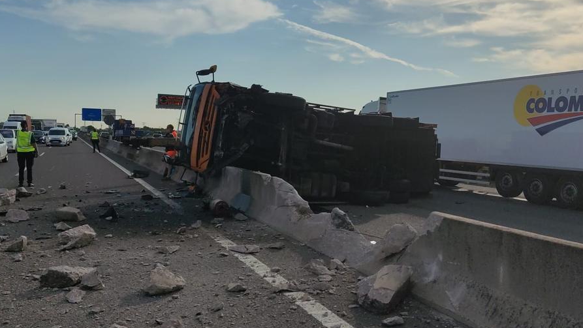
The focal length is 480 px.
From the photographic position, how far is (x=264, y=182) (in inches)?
333

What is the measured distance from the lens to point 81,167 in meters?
20.2

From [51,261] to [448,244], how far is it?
4.52 metres

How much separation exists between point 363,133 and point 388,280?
838cm

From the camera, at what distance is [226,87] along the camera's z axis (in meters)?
10.7

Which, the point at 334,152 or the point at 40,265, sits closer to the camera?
the point at 40,265

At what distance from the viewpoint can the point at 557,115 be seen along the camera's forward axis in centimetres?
1371

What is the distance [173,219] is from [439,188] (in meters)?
12.8

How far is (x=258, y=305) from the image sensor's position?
14.2 ft

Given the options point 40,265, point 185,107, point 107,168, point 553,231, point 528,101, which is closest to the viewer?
point 40,265

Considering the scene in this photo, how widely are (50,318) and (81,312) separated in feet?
0.81

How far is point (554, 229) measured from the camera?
9.91 m

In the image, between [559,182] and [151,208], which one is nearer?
[151,208]

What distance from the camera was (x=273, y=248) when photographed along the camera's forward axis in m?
6.43

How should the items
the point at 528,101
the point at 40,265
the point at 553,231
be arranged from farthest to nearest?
the point at 528,101 > the point at 553,231 > the point at 40,265

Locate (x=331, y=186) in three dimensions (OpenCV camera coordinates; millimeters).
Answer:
(1002, 567, 11751)

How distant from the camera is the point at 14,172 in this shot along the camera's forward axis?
57.2 feet

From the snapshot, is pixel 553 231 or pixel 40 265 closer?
pixel 40 265

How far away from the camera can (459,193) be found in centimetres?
1695

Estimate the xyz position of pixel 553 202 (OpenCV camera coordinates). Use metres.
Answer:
(8.13, 1.20, 14.74)

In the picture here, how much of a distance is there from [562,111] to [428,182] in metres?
4.26

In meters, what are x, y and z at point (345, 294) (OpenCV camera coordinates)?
(0.53, 1.27, 4.61)

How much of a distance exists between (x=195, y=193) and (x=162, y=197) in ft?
2.53
